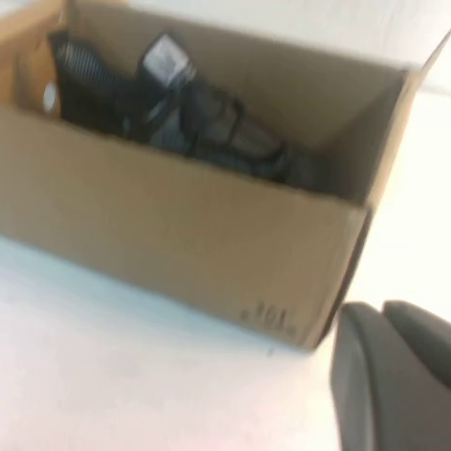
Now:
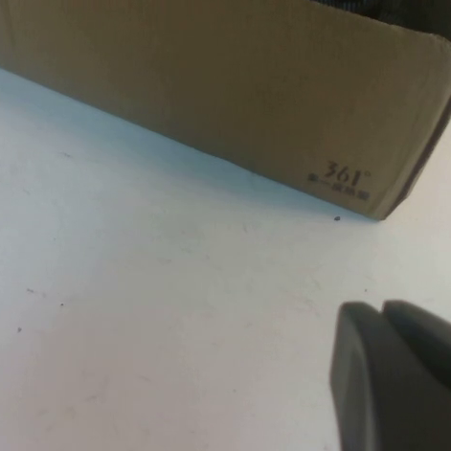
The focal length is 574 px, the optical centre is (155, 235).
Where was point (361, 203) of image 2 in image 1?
[290, 337]
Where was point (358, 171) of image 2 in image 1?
[284, 310]
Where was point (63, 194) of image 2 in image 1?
[8, 341]
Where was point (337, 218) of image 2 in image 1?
[271, 350]
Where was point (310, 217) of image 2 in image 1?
[246, 351]
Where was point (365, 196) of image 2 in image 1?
[293, 331]
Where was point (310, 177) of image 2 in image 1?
[243, 314]
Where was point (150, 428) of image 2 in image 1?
out of view
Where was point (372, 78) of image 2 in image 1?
[285, 230]
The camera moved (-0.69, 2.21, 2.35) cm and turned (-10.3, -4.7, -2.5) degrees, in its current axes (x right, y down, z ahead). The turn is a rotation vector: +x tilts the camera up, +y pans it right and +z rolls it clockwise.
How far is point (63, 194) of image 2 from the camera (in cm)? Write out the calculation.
In image 1: (8, 341)
Lens distortion: small
With the camera's turn undone = (8, 341) rotated by (10.3, 4.7, 2.5) degrees = (57, 230)
Shift in y = 230 − 194 = 36 px
Pixels from centre = 230 − 235 = -5 px
Depth = (focal length × move down − pixels from centre × move ahead) ÷ shift = (574 × 2.21 − (-5) × 2.35) ÷ 36 = (1268.54 − (-11.75)) ÷ 36 = 1280.29 ÷ 36 = 35.6 cm
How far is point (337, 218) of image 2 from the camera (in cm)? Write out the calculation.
In image 1: (271, 350)
Lens distortion: small
With the camera's turn undone = (271, 350) rotated by (10.3, 4.7, 2.5) degrees = (315, 252)
Shift in y = 252 − 218 = 34 px
Pixels from centre = 252 − 235 = 17 px
Depth = (focal length × move down − pixels from centre × move ahead) ÷ shift = (574 × 2.21 − 17 × 2.35) ÷ 34 = (1268.54 − 39.95) ÷ 34 = 1228.59 ÷ 34 = 36.1 cm
